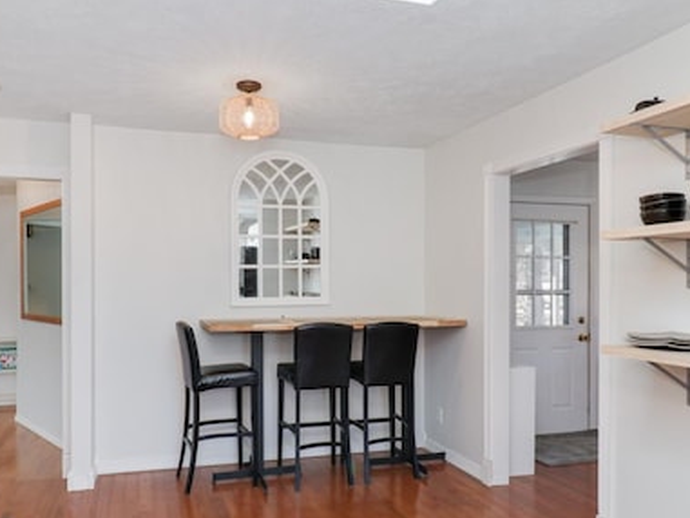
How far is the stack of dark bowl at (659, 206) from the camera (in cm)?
224.2
